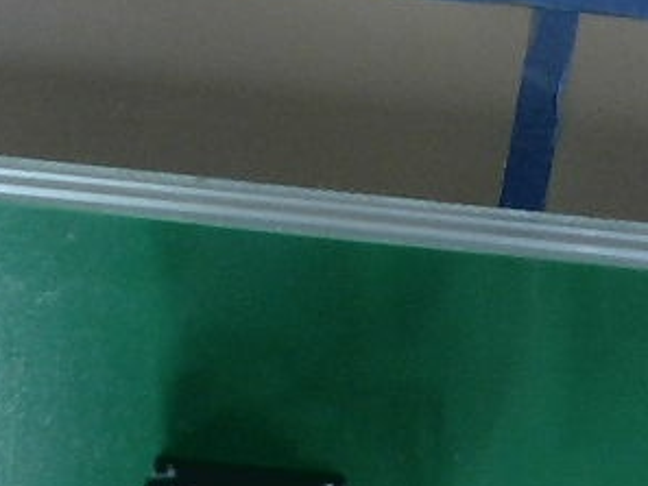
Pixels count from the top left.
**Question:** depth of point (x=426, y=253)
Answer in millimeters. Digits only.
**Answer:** 161

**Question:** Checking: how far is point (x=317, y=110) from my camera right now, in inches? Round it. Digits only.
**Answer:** 9

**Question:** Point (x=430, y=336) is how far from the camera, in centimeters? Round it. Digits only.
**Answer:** 16

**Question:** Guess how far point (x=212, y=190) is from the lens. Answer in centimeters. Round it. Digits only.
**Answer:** 17

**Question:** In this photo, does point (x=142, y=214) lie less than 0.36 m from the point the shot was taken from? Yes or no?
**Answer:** Yes.

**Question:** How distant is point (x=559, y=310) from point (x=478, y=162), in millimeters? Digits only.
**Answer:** 71

